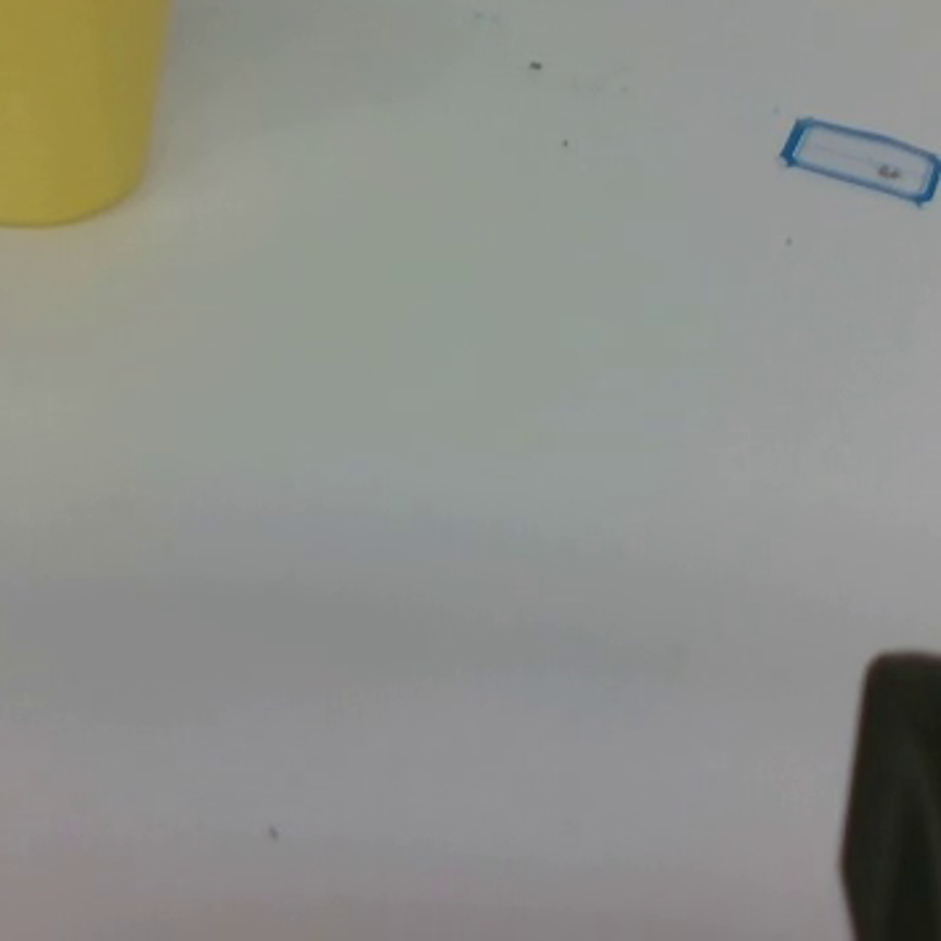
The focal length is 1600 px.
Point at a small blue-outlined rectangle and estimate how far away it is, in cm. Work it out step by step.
Pixel: (857, 157)
Edges: (790, 136), (937, 181)
Span in pixels = sqrt((937 - 790)^2 + (181 - 136)^2) = 154 px
Real span ≈ 3.8 cm
Depth = focal length * real span / span in pixels = 1600 * 3.8 / 154 = 39.5 cm
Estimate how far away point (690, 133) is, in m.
0.423
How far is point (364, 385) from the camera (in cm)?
34.6
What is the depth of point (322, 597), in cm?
30.4
